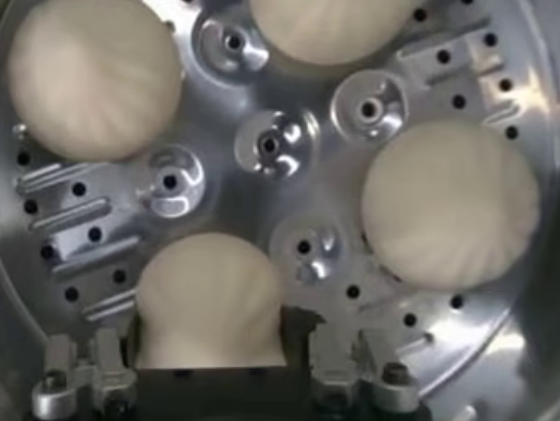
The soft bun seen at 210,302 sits 22 centimeters from the camera.
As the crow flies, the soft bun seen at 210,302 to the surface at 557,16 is 20 centimeters.
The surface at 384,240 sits 24 centimeters from the camera.
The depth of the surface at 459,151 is 23 centimeters.
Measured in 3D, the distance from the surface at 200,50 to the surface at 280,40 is 4 centimeters.
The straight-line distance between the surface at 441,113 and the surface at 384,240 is 7 centimeters.
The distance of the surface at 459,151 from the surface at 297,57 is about 8 centimeters.
